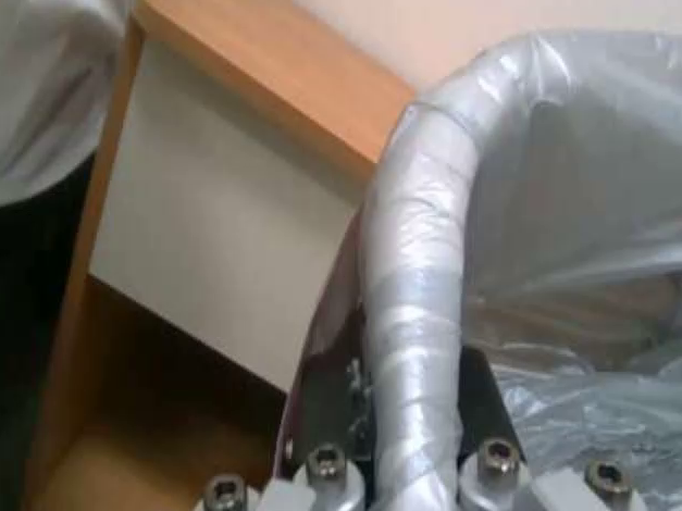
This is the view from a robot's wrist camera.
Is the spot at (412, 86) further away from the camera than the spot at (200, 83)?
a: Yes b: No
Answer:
a
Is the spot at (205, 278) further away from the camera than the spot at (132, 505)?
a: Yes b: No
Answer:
b
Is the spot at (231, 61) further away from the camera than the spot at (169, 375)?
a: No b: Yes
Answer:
a
